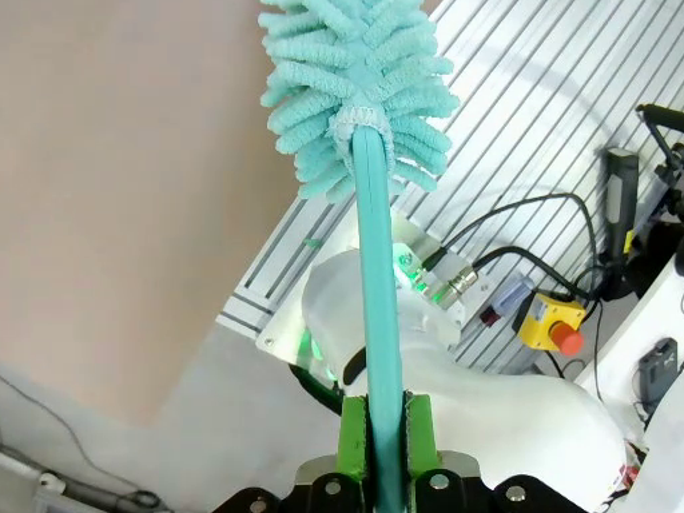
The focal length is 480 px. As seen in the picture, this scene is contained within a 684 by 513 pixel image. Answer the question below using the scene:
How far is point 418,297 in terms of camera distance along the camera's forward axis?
52.8cm

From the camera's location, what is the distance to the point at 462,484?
3.80 inches

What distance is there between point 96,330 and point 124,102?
0.211 metres

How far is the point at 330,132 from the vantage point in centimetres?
16.0

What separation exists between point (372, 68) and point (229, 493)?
6.055 feet

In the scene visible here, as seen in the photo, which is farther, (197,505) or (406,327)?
(197,505)

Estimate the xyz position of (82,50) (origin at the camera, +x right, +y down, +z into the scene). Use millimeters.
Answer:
(-202, -163, 317)

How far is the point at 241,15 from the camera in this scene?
13.23 inches

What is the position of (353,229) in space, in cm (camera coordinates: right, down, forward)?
(1.3, -3.2, 56.7)

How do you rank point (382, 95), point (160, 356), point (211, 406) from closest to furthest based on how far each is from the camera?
point (382, 95)
point (160, 356)
point (211, 406)

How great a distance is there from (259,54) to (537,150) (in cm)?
39.4

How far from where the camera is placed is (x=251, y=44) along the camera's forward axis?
0.347 m

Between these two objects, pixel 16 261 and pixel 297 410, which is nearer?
pixel 16 261

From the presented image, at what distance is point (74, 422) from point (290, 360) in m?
1.245

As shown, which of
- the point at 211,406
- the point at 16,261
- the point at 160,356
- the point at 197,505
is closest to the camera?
the point at 16,261

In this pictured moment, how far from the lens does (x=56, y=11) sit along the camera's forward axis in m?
0.298

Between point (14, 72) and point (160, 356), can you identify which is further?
point (160, 356)

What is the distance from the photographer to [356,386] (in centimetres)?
41.2

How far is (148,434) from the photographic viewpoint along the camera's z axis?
4.894 feet

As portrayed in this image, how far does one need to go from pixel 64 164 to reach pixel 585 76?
60.6cm

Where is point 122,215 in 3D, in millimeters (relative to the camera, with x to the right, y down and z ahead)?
(-184, -36, 378)

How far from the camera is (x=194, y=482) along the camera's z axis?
1.615m

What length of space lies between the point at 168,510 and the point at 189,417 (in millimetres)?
523
